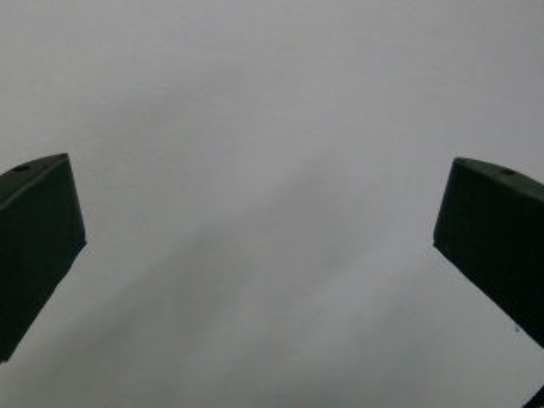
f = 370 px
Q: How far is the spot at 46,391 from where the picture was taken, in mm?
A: 119
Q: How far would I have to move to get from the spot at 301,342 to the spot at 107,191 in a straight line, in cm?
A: 9.8
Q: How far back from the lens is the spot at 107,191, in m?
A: 0.148
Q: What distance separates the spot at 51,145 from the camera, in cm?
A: 15.0
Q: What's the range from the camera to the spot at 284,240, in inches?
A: 6.1
